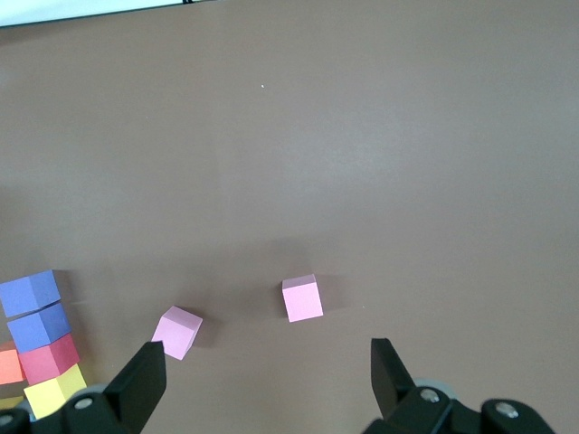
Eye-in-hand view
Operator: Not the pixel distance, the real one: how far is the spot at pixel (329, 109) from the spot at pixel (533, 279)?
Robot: Approx. 49.9 cm.
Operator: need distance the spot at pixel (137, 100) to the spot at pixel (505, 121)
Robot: Approx. 67.8 cm.
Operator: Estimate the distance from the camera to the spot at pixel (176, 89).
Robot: Approx. 64.0 cm.
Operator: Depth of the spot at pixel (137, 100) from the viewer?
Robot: Approx. 64.3 cm.
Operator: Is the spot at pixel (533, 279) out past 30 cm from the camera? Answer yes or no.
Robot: Yes.
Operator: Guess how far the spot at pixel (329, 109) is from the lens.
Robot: Approx. 63.9 cm.
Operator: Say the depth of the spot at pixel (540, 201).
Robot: Approx. 64.5 cm.
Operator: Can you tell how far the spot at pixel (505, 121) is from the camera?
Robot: Approx. 63.6 cm.
